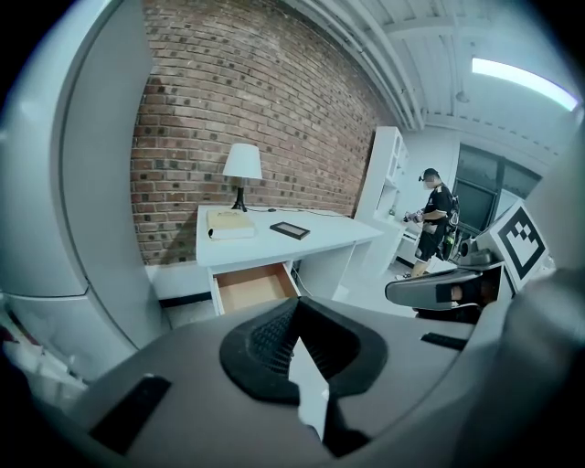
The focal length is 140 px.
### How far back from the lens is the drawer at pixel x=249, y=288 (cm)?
54.6 centimetres

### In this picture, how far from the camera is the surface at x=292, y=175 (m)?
1.034 metres

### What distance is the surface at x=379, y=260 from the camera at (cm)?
147.9 centimetres

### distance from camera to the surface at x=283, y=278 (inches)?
23.3 inches

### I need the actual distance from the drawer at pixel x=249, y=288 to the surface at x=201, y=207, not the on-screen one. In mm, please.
531 millimetres

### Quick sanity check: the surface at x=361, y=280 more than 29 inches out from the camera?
yes

